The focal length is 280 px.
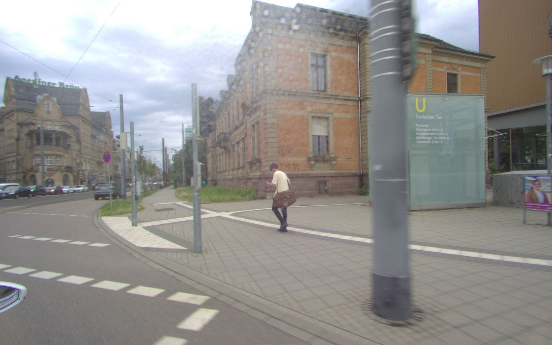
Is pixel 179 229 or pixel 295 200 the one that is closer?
pixel 295 200

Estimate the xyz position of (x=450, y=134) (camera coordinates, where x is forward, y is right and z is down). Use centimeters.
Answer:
(1065, 656, -156)

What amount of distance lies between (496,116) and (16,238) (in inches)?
1582

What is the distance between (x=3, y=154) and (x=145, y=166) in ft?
206

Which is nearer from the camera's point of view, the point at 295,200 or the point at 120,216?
the point at 295,200

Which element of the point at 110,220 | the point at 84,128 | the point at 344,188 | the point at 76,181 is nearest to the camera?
the point at 110,220

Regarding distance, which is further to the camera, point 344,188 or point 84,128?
point 84,128

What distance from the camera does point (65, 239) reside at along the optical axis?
7467 millimetres

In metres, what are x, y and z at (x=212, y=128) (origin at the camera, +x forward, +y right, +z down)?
(5.71, -1.29, -0.95)

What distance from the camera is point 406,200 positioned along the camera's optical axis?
303cm

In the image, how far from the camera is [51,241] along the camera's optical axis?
729cm

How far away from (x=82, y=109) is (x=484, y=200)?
88.8 m

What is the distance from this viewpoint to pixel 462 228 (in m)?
7.07

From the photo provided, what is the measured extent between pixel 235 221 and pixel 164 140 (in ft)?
239

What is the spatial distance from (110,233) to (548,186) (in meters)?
12.0

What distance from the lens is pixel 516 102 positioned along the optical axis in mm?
29093

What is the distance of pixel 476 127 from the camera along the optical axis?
1087cm

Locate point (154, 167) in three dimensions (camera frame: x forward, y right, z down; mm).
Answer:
(48395, -20919, -1707)

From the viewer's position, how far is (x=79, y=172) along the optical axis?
7128cm

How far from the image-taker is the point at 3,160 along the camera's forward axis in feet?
242

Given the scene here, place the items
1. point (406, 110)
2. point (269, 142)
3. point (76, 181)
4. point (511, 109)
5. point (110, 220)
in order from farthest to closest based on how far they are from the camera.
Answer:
point (76, 181) > point (511, 109) > point (269, 142) > point (110, 220) > point (406, 110)

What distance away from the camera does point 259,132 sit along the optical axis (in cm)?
2037

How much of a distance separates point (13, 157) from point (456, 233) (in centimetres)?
9298
